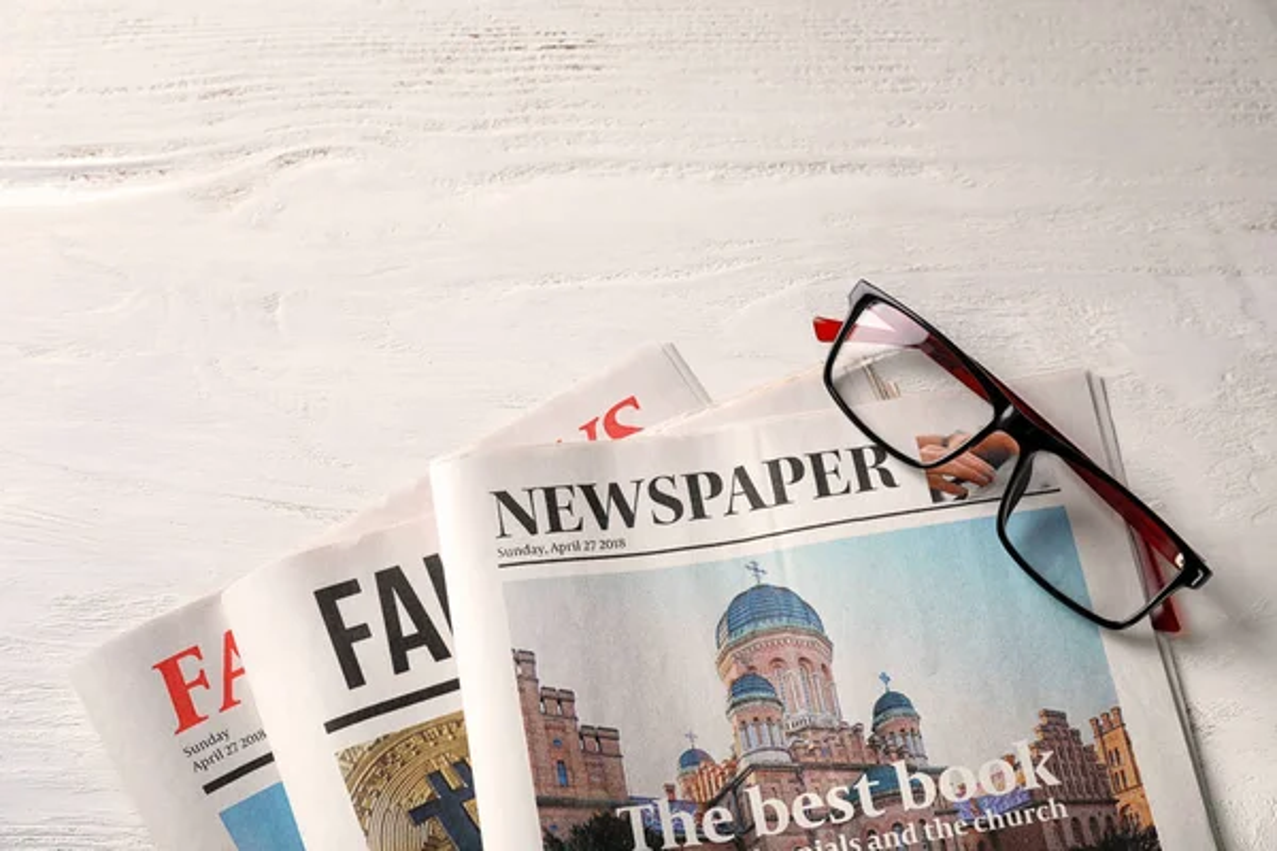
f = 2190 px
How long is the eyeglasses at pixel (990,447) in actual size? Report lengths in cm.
14.8

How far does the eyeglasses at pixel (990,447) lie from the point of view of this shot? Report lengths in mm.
689

